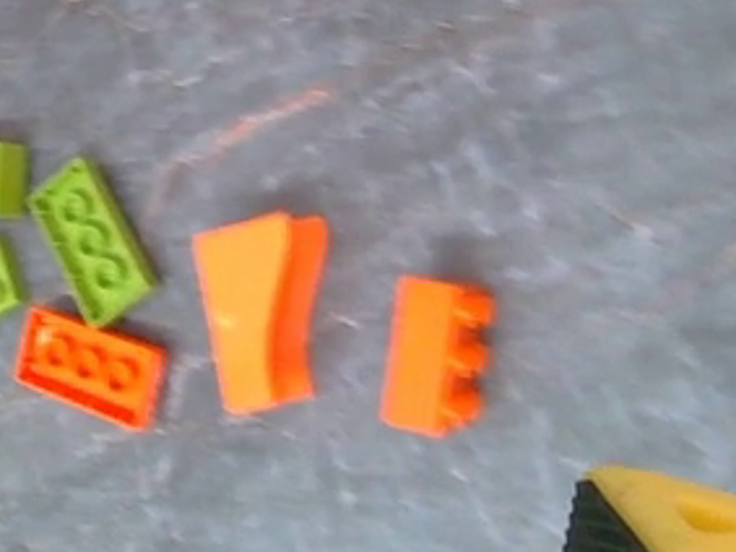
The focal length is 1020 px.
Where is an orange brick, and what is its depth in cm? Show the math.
Position in the image: (438, 358)
Edges: (428, 432), (449, 285)
Size in the image = √((449 − 428)² + (432 − 285)²) = 148 px
Actual size ≈ 4.7 cm
Distance = focal length × actual size / size in the image = 1020 × 4.7 / 148 = 32.4 cm
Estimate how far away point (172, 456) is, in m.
0.399
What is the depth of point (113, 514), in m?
0.409
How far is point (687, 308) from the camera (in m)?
0.319
